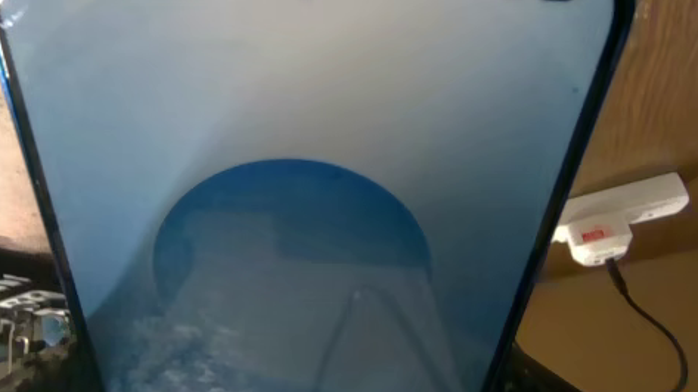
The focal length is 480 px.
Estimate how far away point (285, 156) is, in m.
0.066
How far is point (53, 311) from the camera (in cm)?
47.6
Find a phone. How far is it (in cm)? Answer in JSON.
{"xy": [304, 99], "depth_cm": 6.1}
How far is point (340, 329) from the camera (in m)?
0.081
